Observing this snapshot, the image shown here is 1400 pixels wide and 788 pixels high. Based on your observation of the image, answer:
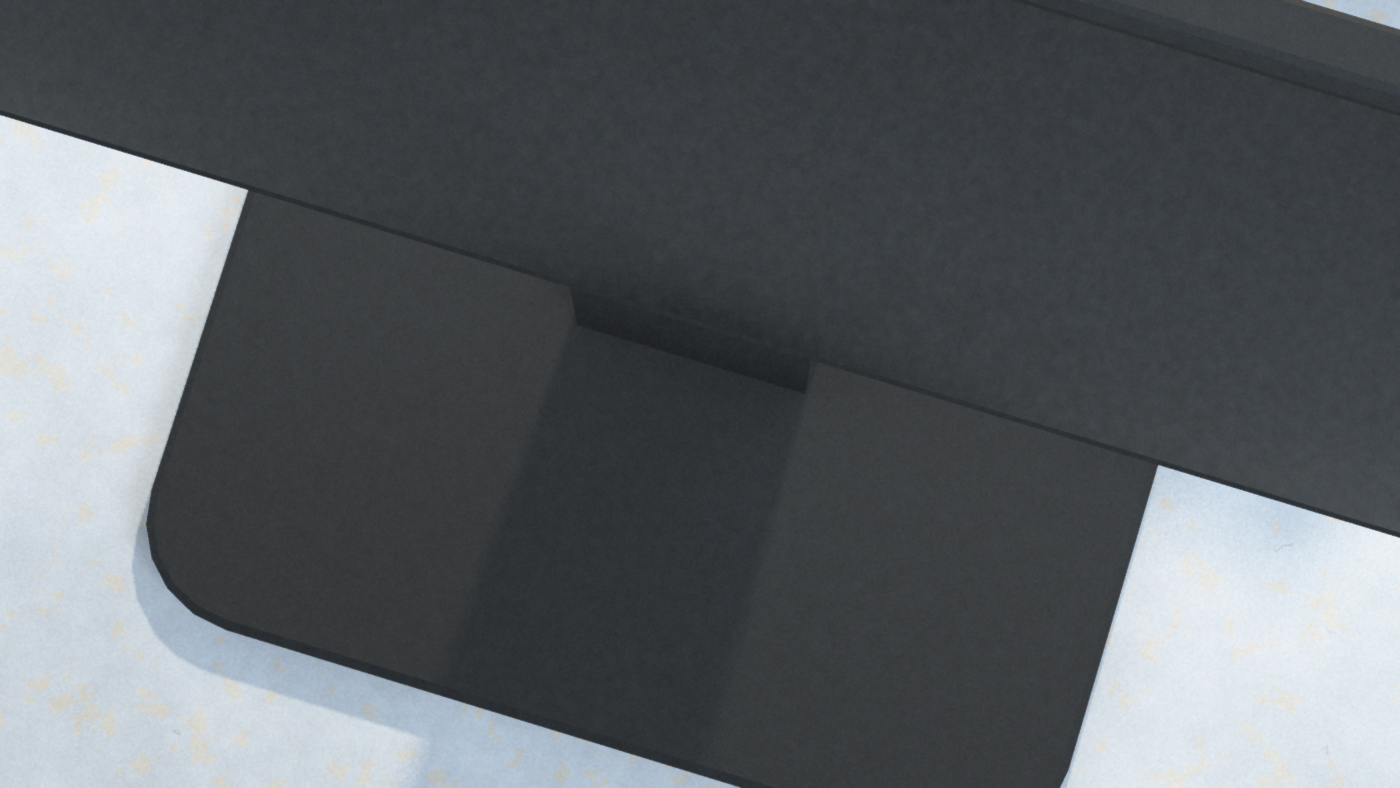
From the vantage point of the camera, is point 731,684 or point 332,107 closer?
point 332,107

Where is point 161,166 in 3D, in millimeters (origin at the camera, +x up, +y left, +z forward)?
(53, 126, 1059)

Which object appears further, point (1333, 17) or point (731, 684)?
point (731, 684)

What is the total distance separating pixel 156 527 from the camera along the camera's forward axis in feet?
3.406

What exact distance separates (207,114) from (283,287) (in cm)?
20.8

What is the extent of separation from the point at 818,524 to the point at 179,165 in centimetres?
19.5

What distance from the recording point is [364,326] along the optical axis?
1044mm

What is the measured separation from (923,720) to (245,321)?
0.181 m

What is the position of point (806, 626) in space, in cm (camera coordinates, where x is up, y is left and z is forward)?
(-5.3, -2.4, 103.5)

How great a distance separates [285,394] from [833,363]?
0.584 feet

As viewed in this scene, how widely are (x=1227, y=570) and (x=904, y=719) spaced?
84mm

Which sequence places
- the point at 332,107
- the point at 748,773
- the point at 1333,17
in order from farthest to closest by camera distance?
the point at 748,773
the point at 332,107
the point at 1333,17

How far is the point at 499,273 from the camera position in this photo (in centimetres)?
104.6

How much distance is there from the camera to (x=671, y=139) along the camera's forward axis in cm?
72.1

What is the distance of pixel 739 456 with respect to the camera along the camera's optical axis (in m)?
1.040

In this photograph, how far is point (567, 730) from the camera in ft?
3.390

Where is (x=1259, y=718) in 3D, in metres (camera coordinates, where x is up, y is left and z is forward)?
(-0.075, -0.129, 1.042)

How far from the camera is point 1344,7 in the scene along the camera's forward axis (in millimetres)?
1064

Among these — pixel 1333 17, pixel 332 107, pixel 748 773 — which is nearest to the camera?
pixel 1333 17

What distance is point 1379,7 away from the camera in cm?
106.4

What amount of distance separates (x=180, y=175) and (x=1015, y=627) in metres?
0.221

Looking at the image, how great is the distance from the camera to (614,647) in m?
1.034
